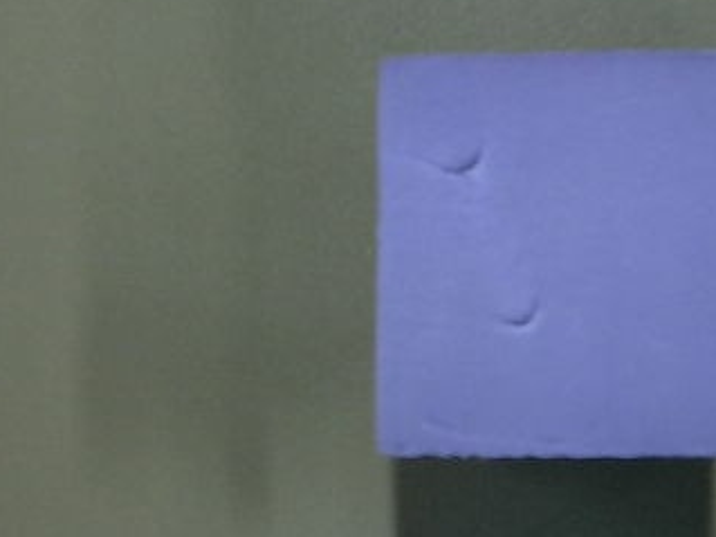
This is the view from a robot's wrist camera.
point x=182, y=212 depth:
23 cm.
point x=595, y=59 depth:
15 cm.
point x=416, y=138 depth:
16 cm.
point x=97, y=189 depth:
23 cm.
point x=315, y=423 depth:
22 cm.
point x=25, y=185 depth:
23 cm.
